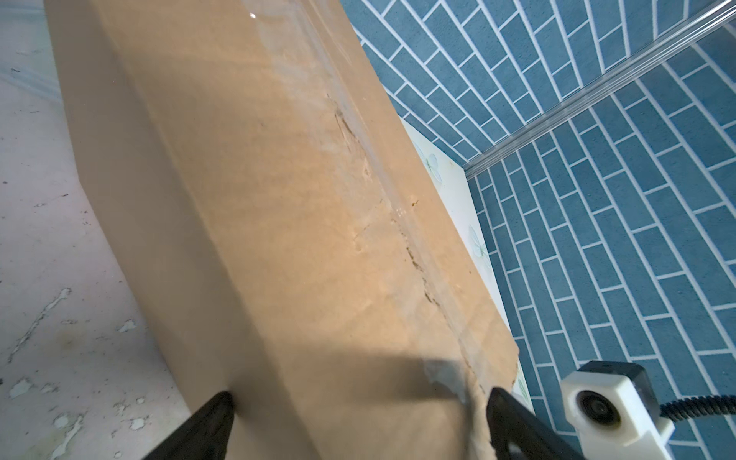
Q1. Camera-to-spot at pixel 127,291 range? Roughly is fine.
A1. 7 inches.

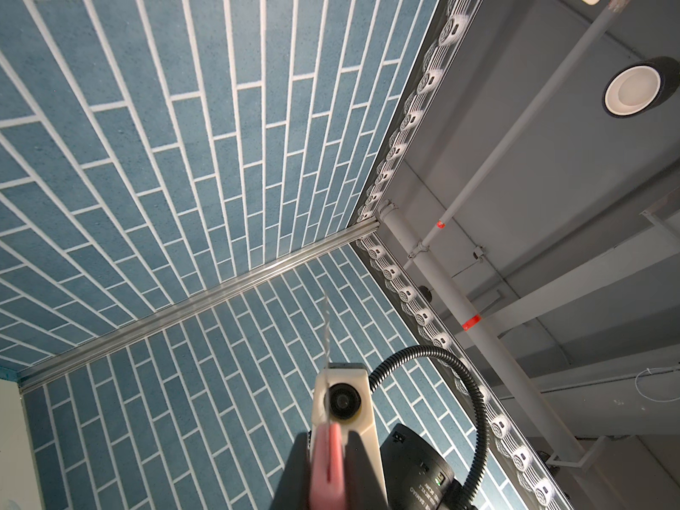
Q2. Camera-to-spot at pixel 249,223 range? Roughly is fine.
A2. 24 inches.

